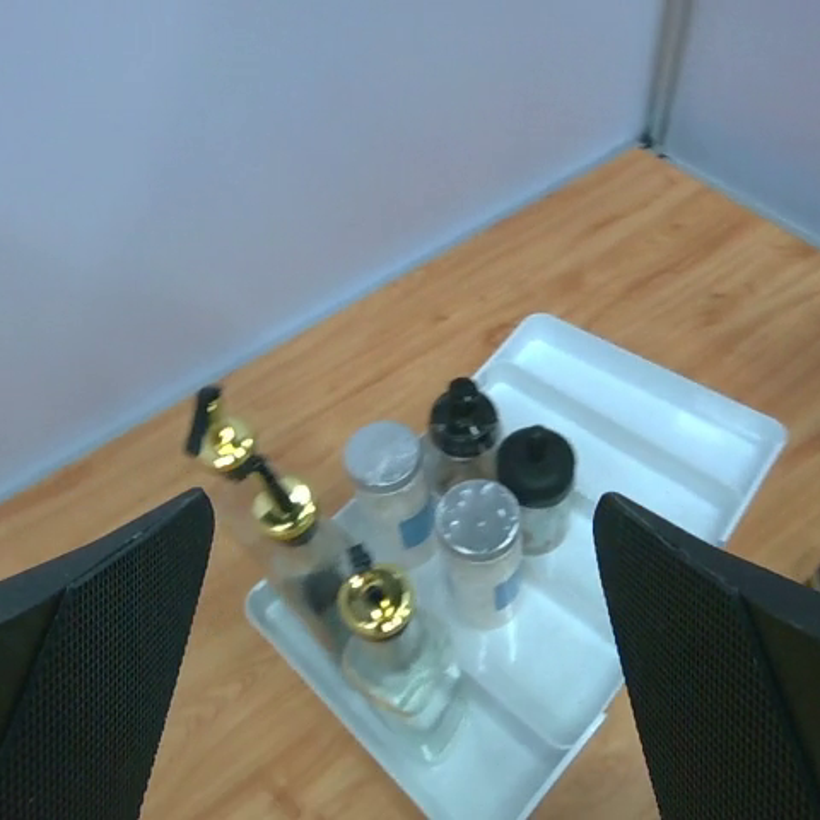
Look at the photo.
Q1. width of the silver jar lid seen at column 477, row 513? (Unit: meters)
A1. 0.055 m.

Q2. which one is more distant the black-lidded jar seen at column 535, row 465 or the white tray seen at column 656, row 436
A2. The white tray.

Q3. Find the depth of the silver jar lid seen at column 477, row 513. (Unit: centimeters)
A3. 45.3 cm.

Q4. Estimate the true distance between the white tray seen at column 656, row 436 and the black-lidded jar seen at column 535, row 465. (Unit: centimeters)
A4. 19.5 cm.

